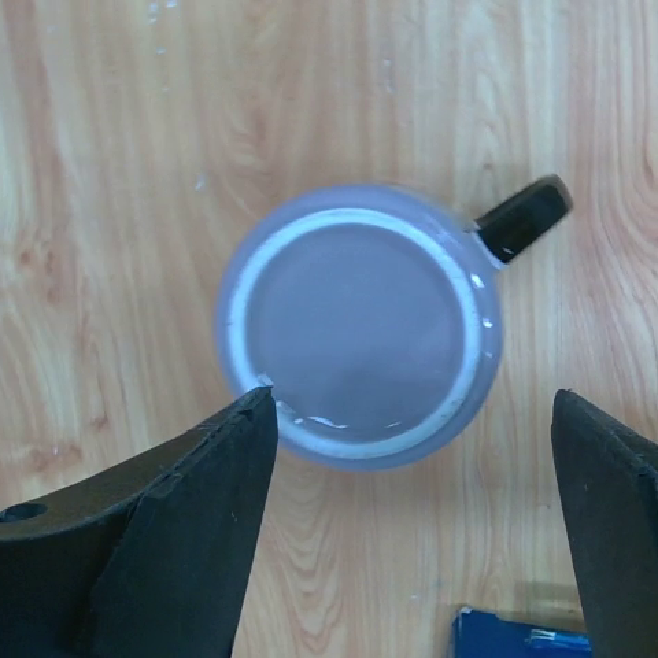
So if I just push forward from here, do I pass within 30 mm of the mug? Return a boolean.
True
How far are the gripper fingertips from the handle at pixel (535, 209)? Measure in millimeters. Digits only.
75
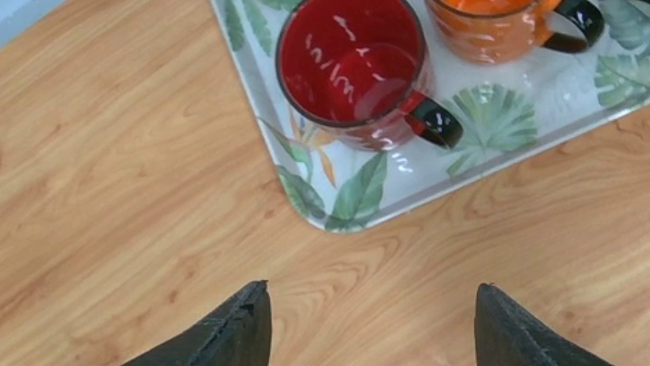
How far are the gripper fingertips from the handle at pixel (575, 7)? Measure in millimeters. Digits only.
261
